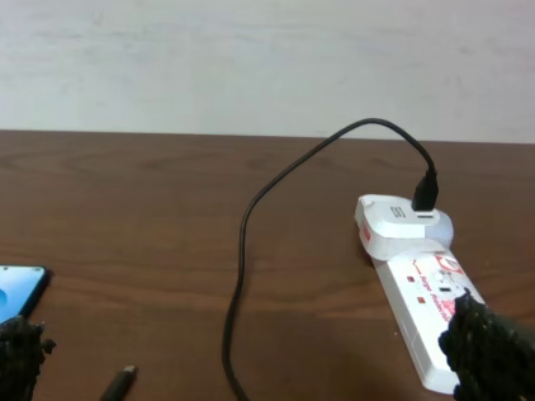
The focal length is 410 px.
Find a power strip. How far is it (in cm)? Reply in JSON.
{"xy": [407, 236], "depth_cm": 32.7}
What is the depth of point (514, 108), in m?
0.577
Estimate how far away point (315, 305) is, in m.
0.323
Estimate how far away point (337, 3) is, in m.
0.518
